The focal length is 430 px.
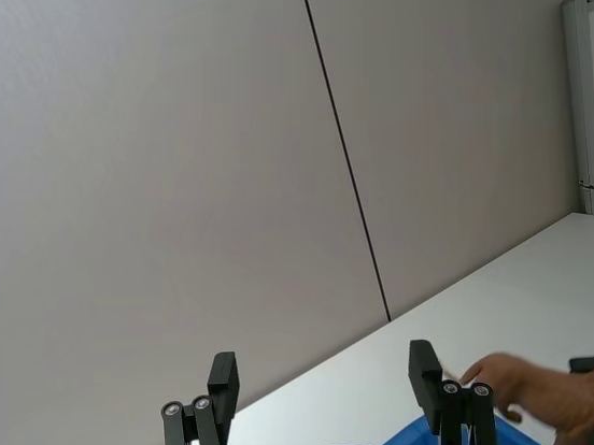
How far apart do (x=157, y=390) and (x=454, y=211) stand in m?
0.471

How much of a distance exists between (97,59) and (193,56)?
9.2cm

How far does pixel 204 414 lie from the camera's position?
0.482 ft

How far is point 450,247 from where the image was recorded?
0.644 metres

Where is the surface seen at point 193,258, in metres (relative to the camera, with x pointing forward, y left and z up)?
(0.475, 0.116, -0.040)

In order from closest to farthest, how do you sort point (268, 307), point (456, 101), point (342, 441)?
point (342, 441) → point (268, 307) → point (456, 101)

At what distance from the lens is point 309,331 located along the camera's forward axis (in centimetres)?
55.7

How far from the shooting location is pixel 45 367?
0.425 metres

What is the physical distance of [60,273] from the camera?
419 mm

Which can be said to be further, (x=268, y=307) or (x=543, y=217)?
(x=543, y=217)

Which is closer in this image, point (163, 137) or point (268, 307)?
point (163, 137)

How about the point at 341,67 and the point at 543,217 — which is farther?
the point at 543,217

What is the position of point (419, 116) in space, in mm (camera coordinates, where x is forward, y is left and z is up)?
(577, -167, 145)

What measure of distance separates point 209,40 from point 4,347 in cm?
36.7

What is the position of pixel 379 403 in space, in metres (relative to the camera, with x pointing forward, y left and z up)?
(0.467, -0.091, -0.200)

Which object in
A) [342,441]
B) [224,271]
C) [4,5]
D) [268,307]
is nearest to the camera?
[4,5]

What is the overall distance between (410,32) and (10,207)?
502mm

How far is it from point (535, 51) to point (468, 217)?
0.925 feet

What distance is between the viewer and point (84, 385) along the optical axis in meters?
0.444

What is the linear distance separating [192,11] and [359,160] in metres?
0.262

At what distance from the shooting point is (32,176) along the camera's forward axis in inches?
15.57

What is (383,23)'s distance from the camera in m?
0.530

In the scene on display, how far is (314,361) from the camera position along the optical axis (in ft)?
1.865
